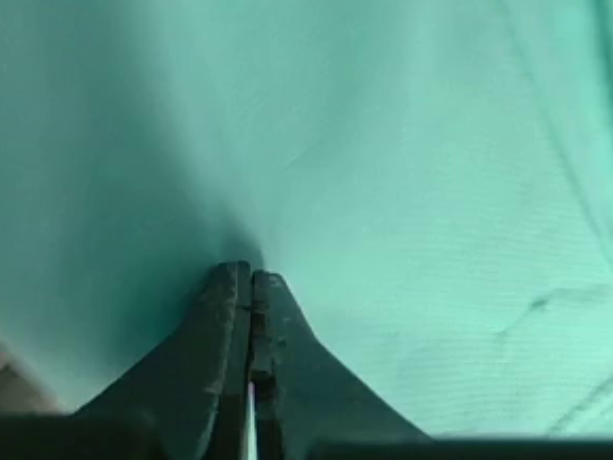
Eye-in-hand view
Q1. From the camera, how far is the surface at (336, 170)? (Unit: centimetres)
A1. Roughly 14.3 centimeters.

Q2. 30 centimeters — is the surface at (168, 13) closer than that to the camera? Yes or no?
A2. yes

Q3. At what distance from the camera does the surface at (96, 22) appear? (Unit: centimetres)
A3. Roughly 11.1 centimeters.

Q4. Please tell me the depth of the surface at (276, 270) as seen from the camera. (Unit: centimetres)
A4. Somewhere near 14.9 centimeters.

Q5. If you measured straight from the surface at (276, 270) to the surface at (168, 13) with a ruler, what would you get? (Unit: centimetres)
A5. Roughly 5.3 centimeters.

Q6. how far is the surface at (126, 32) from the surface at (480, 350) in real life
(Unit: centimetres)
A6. Around 11.2 centimeters.

